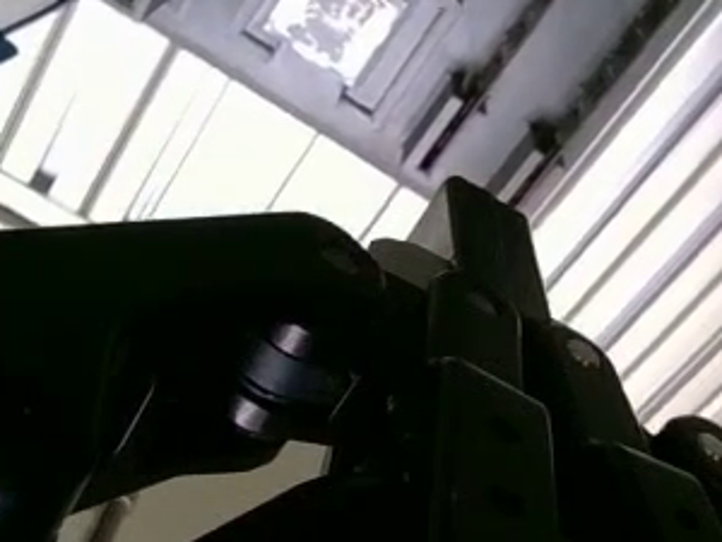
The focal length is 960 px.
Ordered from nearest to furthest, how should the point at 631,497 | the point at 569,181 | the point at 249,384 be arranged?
the point at 631,497 → the point at 249,384 → the point at 569,181

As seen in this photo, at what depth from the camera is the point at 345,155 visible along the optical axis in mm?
379

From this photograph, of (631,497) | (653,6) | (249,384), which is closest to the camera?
(631,497)

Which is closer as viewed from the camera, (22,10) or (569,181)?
(22,10)

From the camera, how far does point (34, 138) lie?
15.27 inches

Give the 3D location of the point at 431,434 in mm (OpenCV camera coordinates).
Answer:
(7, 15, 89)

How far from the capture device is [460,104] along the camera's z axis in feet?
1.113

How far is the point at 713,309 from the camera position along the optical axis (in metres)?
0.399

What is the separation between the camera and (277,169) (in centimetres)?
38.5

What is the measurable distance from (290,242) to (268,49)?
0.244 meters

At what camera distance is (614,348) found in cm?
41.3

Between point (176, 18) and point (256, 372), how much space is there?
26.5 centimetres

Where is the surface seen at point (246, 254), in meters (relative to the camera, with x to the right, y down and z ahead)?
(-0.013, -0.002, 0.109)

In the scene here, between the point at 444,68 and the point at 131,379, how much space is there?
26.9 centimetres

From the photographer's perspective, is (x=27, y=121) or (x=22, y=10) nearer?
(x=22, y=10)

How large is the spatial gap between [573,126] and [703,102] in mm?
53

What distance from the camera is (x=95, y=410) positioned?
83mm

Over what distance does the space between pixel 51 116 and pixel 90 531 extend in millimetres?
254

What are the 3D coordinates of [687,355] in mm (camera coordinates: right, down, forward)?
(144, 37, 411)

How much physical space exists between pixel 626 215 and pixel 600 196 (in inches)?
0.55

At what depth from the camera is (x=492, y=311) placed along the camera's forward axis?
0.400ft

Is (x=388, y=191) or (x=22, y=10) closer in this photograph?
(x=22, y=10)

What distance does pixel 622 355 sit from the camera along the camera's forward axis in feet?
1.359
